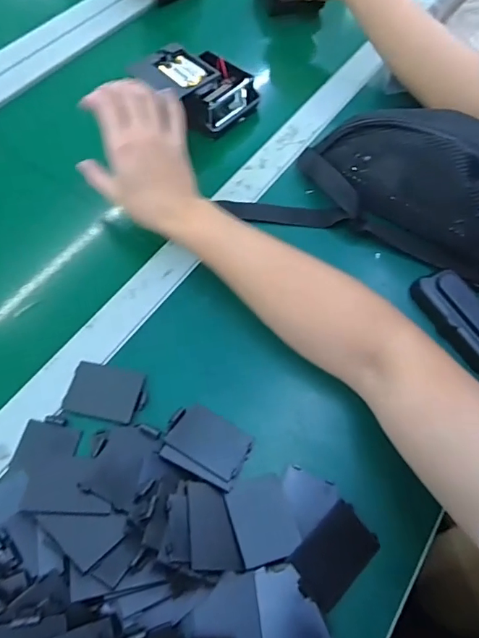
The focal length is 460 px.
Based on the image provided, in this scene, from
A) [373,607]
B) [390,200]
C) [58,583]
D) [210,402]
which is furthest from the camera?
[390,200]

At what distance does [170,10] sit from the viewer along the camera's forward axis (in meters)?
0.736

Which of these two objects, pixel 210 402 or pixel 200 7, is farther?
pixel 200 7

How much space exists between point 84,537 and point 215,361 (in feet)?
0.561

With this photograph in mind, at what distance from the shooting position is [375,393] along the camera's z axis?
1.165 feet

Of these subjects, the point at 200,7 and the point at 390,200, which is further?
the point at 200,7

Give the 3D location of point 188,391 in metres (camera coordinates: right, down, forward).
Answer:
(-0.044, 0.063, 0.398)

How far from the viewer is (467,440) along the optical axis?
282 millimetres

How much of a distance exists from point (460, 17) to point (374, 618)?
806 mm

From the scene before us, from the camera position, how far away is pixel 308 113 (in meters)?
0.587

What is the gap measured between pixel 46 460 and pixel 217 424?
0.135 meters

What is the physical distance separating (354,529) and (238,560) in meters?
0.091

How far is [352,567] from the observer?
1.106 feet

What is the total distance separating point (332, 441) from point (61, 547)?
8.60 inches

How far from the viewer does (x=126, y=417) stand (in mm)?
381

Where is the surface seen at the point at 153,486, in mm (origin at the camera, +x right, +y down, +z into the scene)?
(-62, 121, 333)

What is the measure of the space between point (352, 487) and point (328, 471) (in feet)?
0.071

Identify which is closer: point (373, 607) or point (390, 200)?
point (373, 607)

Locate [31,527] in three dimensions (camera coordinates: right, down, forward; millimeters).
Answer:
(-143, 144, 318)

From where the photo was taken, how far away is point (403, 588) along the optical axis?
13.36 inches

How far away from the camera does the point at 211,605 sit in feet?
1.045

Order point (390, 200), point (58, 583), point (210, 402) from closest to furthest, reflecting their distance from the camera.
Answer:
point (58, 583)
point (210, 402)
point (390, 200)

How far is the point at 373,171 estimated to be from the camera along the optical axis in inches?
20.17
